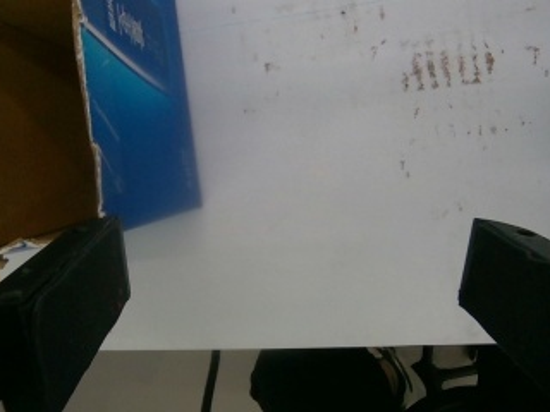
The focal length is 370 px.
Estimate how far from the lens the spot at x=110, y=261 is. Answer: About 87 mm from the camera.
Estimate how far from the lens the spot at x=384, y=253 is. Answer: About 336 mm from the camera.
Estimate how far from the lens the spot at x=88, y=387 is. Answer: About 1139 mm from the camera.
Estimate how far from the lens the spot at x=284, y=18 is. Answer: About 322 mm from the camera.
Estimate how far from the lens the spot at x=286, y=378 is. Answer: About 440 mm from the camera.
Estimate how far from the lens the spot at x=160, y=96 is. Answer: About 268 mm from the camera.
